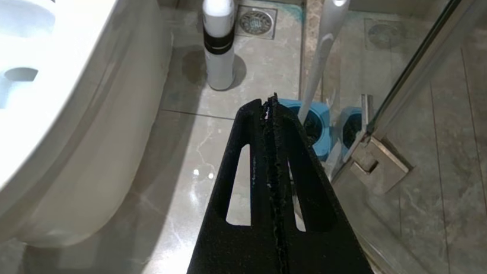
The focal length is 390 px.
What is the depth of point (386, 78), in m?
0.39
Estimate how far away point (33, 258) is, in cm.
68.7
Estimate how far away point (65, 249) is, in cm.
68.9
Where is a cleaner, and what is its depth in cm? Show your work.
Location: (219, 12)
Opposite edges: (203, 31), (234, 31)
Size in the image = 234 - 203 = 31 px
True size ≈ 5.4 cm
Distance from the camera = focal length · true size / size in the image = 390 · 5.4 / 31 = 67.9 cm
